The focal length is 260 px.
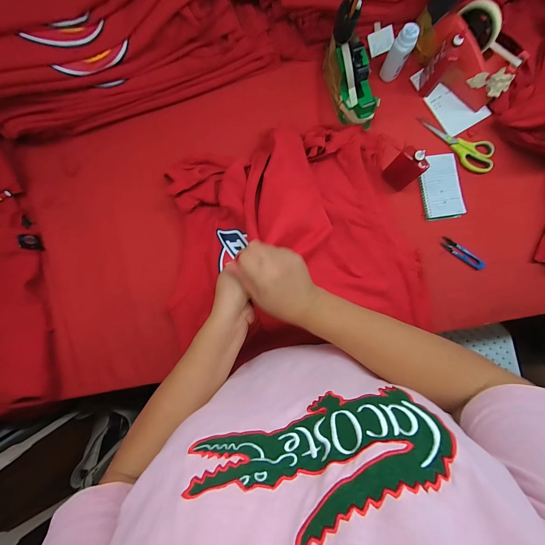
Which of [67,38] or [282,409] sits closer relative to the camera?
[282,409]

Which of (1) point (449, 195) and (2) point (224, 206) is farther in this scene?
(1) point (449, 195)

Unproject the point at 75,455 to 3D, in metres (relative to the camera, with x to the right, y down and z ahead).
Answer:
(-0.527, 0.489, 0.706)

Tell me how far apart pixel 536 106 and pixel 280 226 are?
55.7cm

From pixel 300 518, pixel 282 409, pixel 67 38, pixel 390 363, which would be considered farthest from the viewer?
pixel 67 38

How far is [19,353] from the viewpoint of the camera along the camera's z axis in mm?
536

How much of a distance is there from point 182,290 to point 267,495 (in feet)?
1.332

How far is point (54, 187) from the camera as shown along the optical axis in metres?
0.579

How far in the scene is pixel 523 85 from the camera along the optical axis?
1.840 feet

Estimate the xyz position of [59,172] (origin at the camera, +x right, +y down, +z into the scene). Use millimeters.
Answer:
(-468, -220, 580)

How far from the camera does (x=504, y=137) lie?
59.4cm

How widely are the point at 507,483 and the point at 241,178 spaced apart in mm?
503

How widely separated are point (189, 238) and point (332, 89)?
44.5 centimetres

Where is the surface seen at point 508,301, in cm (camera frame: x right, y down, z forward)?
(51.6, 6.3, 57.6)

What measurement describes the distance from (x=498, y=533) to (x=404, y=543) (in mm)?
54

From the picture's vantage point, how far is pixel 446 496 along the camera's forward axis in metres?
0.163

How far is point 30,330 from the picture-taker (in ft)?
1.781

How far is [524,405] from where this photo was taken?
0.238 m

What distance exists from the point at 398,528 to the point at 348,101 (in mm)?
648

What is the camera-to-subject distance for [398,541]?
0.143 meters

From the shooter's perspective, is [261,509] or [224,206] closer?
[261,509]

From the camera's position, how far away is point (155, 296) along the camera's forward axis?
0.548 meters

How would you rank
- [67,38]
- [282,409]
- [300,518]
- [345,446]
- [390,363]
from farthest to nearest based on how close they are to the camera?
[67,38] → [390,363] → [282,409] → [345,446] → [300,518]
